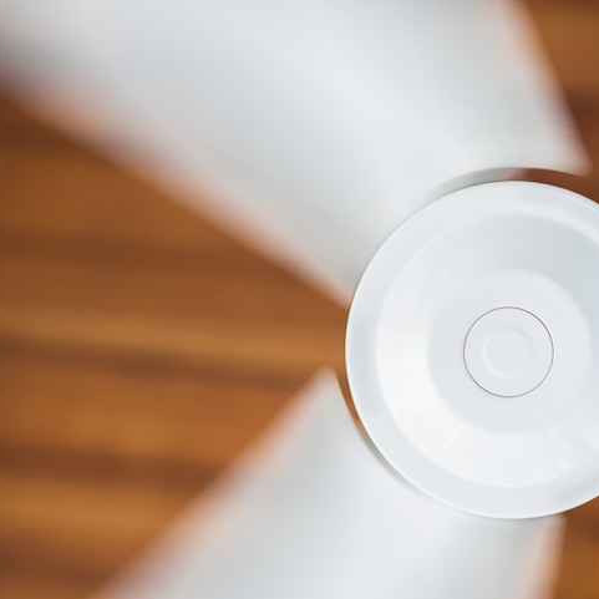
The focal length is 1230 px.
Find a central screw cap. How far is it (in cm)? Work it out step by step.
Location: (508, 351)
Opposite edges: (482, 315), (536, 387)
Size in the image = sqrt((536 - 482)^2 + (387 - 315)^2) = 90 px
Actual size: about 4.6 cm
Depth = focal length * actual size / size in the image = 1230 * 4.6 / 90 = 62.9 cm
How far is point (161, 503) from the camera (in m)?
0.769
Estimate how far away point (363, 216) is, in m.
0.740
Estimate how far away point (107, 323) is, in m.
0.775
